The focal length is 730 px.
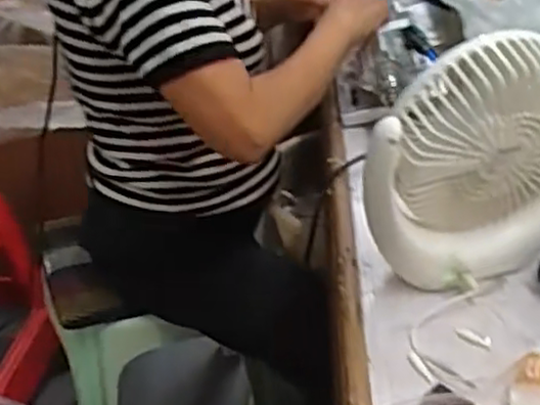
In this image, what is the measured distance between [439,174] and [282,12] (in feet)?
1.765

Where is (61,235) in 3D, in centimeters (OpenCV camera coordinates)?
(-32.5, 5.4, 116.1)

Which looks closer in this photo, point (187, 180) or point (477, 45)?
point (477, 45)

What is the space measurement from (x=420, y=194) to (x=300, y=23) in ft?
1.755

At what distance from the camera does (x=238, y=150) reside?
75.0cm

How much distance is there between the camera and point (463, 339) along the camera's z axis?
1.909 feet

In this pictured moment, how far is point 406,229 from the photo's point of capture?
1.978ft

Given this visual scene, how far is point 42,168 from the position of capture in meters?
1.312

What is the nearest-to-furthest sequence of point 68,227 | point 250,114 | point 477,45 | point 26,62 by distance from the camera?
point 477,45 → point 250,114 → point 68,227 → point 26,62

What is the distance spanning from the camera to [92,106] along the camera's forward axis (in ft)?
3.003

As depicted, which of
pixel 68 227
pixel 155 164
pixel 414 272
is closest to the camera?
pixel 414 272

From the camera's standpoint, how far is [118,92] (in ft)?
2.805

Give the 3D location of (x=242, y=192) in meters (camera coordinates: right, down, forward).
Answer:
(-0.034, -0.012, 0.954)

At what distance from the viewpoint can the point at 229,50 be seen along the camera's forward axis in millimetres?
755

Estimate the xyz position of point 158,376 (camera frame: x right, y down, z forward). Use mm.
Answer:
(-228, 358, 1479)

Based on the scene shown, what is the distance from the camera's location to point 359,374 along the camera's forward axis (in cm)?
54.9

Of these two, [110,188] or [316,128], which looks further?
[316,128]

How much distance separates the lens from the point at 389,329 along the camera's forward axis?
1.963ft

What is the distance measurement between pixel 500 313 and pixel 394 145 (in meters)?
0.187

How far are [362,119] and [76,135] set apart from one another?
69.7 cm

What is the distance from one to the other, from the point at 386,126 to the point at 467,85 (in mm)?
70

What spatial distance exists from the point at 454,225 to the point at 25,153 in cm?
94.2

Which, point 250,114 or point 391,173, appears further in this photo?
point 250,114
